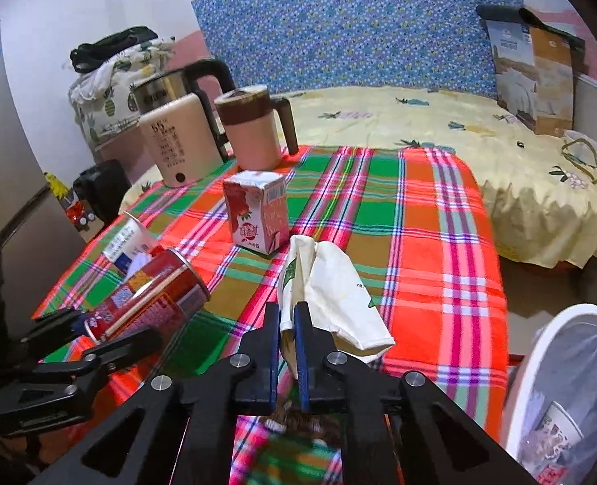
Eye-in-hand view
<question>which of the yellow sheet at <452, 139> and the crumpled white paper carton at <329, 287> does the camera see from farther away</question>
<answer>The yellow sheet is further away.</answer>
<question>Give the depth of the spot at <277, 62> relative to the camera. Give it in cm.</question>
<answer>Somewhere near 116.3 cm.</answer>
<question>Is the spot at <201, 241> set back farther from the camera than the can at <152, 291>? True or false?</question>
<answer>true</answer>
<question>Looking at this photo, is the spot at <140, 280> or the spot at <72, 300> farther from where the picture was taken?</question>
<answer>The spot at <72, 300> sits farther back.</answer>
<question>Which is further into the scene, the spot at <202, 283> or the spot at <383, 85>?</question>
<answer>The spot at <383, 85> is the more distant one.</answer>
